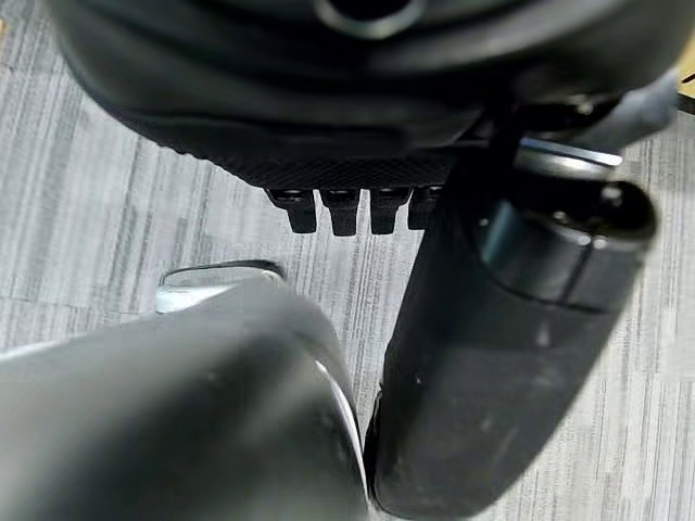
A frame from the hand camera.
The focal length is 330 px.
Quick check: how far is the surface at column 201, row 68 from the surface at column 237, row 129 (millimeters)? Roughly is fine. 14
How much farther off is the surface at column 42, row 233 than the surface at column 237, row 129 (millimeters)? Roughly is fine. 483
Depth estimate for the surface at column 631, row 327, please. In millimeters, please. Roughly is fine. 692
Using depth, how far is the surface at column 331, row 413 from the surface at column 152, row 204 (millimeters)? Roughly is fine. 604
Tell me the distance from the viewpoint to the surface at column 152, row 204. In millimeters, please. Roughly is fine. 566
